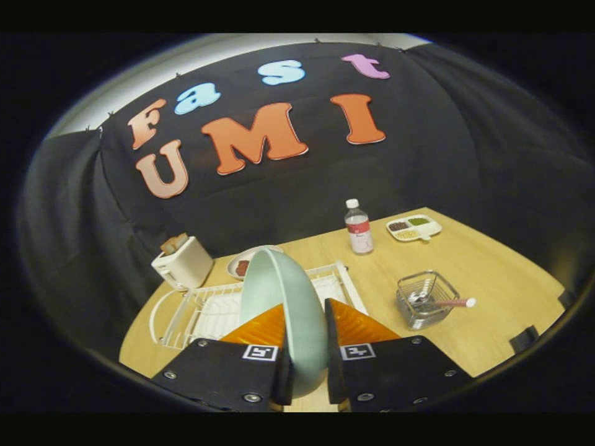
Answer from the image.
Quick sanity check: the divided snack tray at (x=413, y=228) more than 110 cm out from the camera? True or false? false
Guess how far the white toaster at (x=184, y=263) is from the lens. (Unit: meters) The white toaster at (x=184, y=263) sits about 0.559 m away.
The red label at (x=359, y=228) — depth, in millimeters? Estimated at 507 mm.
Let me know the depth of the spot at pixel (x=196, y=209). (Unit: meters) About 0.738 m.
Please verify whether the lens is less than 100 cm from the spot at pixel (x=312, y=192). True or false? true
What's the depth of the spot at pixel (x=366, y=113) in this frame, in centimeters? It's 59.8 cm away.
